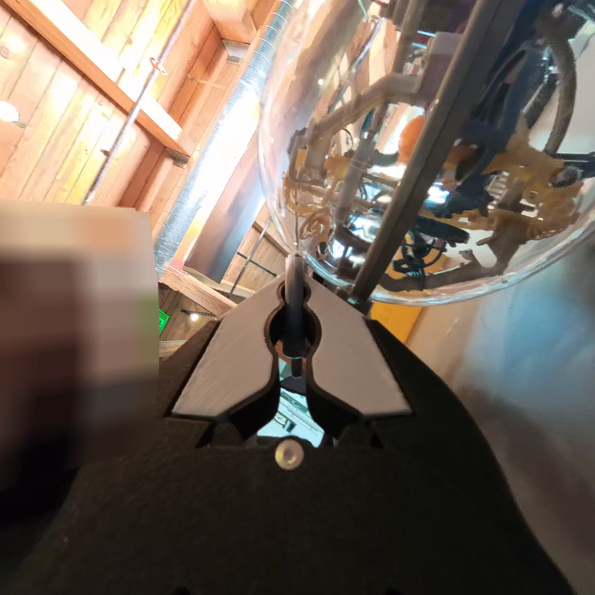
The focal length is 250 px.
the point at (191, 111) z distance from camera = 265.9 cm
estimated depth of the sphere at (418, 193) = 8.5 cm
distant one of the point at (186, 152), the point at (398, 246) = the point at (186, 152)
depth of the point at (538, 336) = 12.5 cm
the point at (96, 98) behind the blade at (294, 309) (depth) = 188.0 cm
